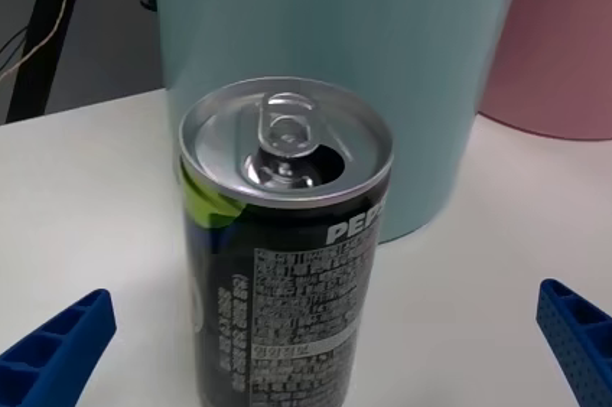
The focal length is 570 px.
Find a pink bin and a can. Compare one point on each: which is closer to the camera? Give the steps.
Pink bin: at (593, 18), depth ~ 29.3 cm
Can: at (283, 207), depth ~ 11.9 cm
Compare the depths: 11.9 < 29.3
Closer to the camera: can
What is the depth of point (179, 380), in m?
0.193
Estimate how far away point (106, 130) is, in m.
0.306
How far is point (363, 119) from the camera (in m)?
0.147
